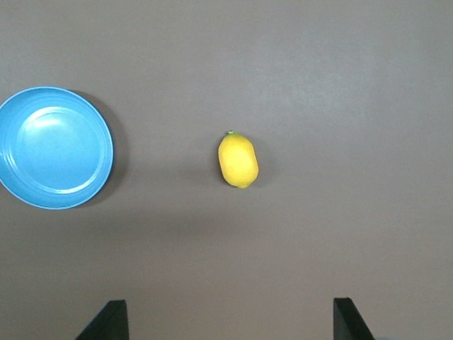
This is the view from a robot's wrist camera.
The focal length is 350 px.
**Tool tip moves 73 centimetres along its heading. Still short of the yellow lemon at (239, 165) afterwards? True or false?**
false

